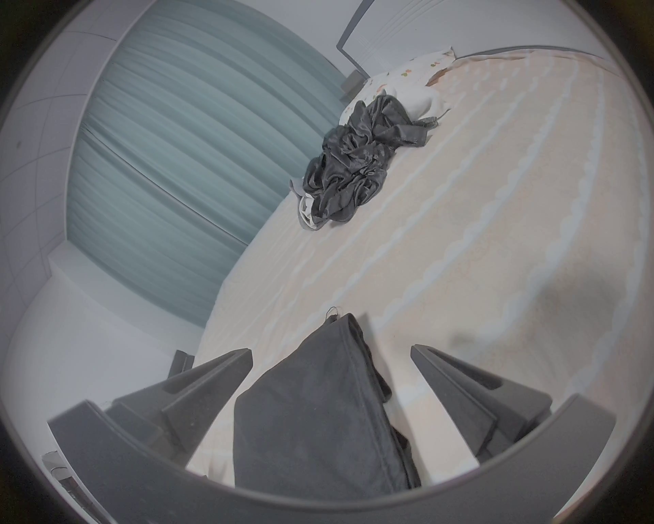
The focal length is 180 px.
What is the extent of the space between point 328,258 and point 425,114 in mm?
358

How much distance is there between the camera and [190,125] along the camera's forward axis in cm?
96.2

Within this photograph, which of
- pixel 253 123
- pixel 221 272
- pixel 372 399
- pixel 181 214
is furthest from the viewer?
pixel 221 272

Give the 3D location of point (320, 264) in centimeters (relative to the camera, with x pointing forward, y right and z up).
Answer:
(32.5, -1.2, -0.3)

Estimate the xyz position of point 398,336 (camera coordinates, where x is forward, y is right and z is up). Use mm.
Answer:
(150, 66, -68)

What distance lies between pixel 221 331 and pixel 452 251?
0.839 m

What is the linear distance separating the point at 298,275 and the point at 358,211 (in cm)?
17.7

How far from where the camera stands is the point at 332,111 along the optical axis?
1.149m

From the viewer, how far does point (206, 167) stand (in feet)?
3.908

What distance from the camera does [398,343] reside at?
0.146 meters

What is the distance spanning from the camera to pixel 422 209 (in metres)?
0.203

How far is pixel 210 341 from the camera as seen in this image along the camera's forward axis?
0.752 m

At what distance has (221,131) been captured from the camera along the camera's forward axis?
3.501ft

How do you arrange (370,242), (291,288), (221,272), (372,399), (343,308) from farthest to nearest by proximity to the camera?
(221,272) → (291,288) → (370,242) → (343,308) → (372,399)

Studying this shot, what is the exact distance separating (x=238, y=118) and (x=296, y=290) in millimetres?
1496

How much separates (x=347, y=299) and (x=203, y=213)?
67.87 inches

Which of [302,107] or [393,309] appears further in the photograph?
[302,107]

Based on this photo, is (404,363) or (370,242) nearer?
(404,363)

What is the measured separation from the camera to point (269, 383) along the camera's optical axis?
0.733 feet

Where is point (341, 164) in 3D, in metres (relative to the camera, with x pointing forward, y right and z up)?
(0.327, 0.031, 0.197)

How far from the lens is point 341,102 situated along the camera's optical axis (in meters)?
1.120

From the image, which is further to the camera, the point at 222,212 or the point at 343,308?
the point at 222,212

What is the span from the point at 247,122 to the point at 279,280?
4.546 feet
